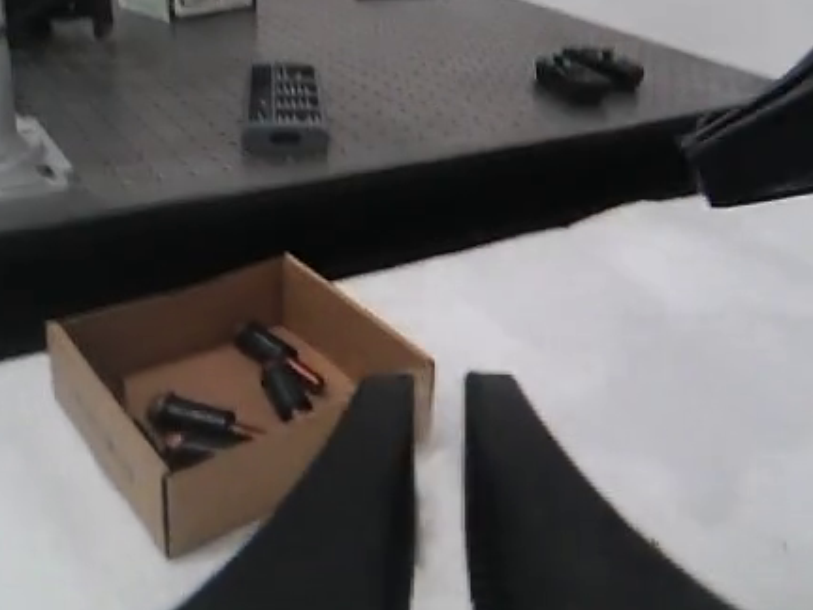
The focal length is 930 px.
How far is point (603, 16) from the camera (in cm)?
121.0
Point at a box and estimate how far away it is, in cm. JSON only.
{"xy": [228, 505], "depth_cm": 41.6}
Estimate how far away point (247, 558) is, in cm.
7.6
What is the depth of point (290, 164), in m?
0.700
